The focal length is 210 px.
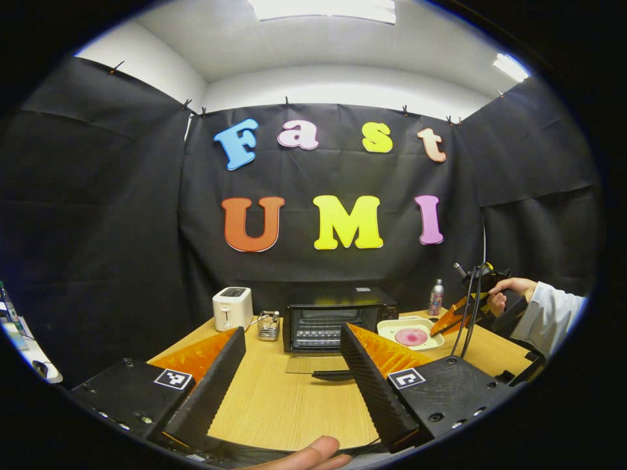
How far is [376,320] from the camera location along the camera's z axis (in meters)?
0.544

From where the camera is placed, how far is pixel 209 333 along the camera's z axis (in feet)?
2.057

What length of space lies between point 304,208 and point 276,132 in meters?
0.518

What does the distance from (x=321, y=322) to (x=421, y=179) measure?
3.266 ft

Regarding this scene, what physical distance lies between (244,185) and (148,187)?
1.596 ft

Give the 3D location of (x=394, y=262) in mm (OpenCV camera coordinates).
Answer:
(416, 159, 1008)

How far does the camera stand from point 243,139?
0.991 meters

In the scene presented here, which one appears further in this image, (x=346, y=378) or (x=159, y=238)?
(x=159, y=238)

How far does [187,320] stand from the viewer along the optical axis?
0.876m

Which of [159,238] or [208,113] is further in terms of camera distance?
[208,113]

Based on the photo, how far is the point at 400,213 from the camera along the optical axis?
1.041 meters

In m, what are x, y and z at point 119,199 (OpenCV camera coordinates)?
(-0.785, -0.175, 0.561)

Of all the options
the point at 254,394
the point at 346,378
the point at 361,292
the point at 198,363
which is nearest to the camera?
the point at 198,363

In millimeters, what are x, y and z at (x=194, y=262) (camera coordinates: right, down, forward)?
(-601, 156, 933)

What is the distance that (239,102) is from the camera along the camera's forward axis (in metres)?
1.105

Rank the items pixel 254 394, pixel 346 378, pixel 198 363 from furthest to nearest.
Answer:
pixel 346 378, pixel 254 394, pixel 198 363

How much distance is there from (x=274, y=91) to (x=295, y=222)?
116.6 centimetres

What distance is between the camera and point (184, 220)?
91.6 centimetres

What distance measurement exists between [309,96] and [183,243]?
1252mm

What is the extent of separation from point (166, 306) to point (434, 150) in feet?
5.870

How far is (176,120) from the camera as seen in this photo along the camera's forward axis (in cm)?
80.2

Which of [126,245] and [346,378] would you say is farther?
[126,245]

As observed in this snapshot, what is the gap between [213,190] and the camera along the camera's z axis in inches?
37.80
